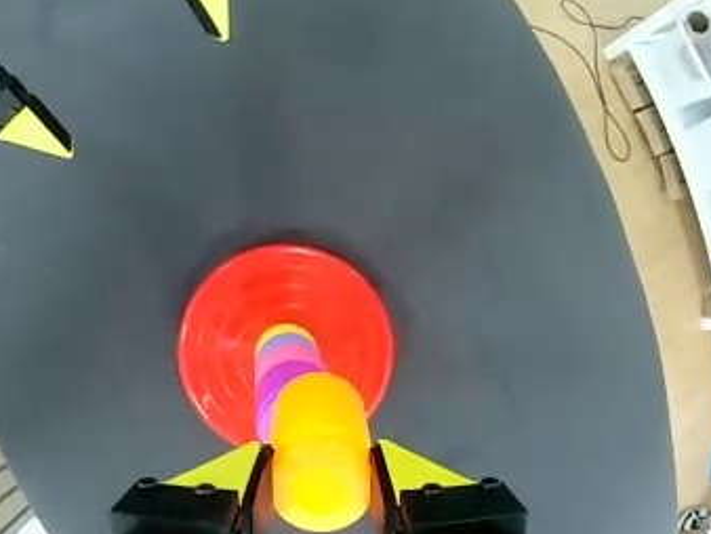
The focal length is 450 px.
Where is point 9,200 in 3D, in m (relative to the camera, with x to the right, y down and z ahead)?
(-0.308, -0.064, 0.307)

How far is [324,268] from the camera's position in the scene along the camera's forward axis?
340 millimetres

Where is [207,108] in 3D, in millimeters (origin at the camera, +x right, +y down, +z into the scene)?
(-125, -137, 348)

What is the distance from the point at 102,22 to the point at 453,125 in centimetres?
35.2

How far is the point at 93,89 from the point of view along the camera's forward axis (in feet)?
1.073

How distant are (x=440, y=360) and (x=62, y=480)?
365 millimetres

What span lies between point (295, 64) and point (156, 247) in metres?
0.199

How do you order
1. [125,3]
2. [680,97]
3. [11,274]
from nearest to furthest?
1. [11,274]
2. [125,3]
3. [680,97]

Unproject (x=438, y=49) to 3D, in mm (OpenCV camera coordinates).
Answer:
(82, -213, 393)

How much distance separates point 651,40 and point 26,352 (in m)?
1.792

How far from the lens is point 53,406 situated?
309 millimetres

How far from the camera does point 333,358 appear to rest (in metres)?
0.337

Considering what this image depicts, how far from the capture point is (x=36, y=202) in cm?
31.3

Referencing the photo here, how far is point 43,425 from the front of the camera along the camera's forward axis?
1.001 ft

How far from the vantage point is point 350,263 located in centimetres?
36.7

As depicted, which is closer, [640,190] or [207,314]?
[207,314]

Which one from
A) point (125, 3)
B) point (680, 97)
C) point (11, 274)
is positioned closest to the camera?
point (11, 274)

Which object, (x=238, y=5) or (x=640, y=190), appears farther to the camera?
(x=640, y=190)

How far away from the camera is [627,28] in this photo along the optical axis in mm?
1358

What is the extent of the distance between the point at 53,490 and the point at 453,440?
37.8 cm

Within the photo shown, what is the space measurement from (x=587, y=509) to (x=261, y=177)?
497 mm

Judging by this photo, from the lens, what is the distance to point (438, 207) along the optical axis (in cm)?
38.5
